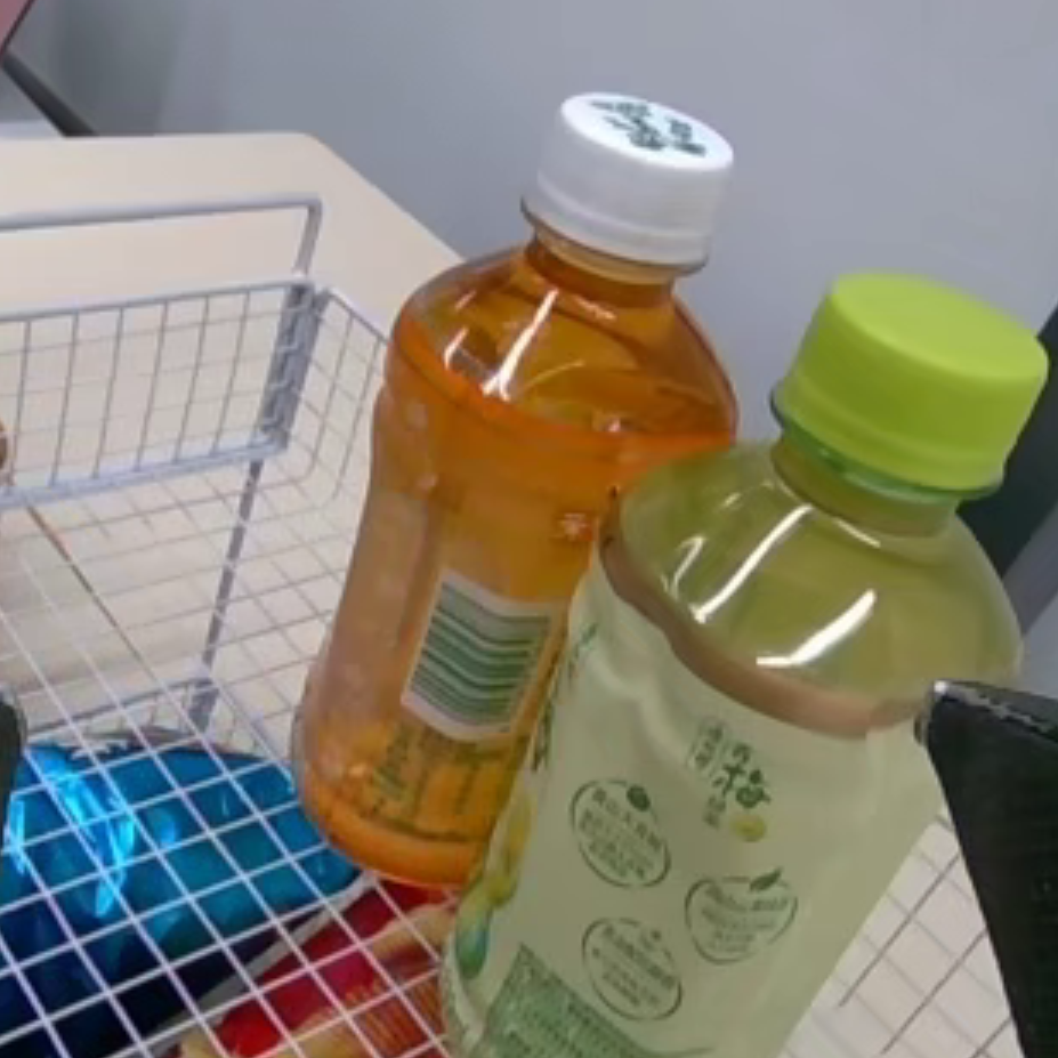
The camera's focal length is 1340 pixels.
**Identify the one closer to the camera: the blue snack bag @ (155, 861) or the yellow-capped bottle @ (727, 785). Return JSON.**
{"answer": "yellow-capped bottle"}

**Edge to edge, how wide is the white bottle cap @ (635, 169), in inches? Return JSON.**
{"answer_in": 1.1}

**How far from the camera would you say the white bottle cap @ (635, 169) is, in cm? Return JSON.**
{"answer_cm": 19.5}

